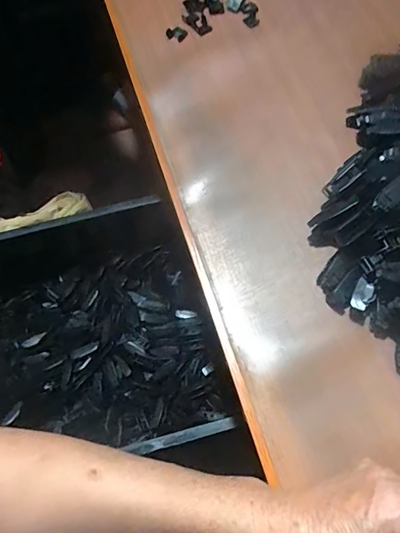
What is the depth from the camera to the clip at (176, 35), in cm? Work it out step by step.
Edge pixels: (165, 34), (188, 34)
True size across the view ≈ 2.8 cm
Apparent size = 188 - 165 = 23 px
Focal length ≈ 430 px
Depth = focal length × true size / apparent size = 430 × 2.8 / 23 = 52.3 cm
